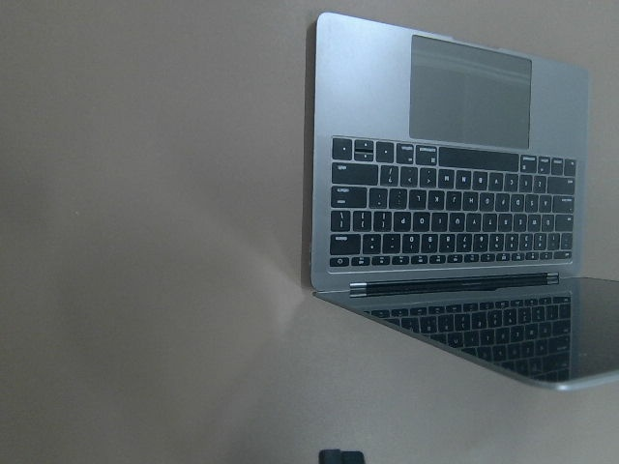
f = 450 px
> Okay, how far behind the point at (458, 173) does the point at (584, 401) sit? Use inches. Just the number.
4.0
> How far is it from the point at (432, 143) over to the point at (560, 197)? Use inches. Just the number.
6.4
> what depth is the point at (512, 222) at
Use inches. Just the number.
16.6
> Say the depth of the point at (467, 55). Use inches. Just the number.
15.4
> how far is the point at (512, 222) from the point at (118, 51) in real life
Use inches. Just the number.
14.0
